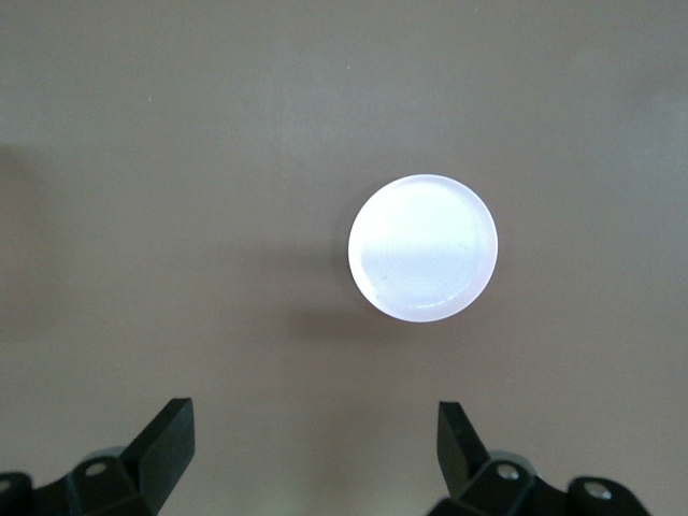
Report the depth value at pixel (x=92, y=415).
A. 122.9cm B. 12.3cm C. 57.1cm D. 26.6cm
C

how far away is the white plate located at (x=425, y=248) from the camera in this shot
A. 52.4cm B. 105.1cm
A

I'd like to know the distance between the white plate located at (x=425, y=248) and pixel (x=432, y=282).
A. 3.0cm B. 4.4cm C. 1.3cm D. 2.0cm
B

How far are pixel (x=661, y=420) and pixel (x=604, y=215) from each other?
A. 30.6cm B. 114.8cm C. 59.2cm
A

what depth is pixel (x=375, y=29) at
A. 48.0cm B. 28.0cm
A

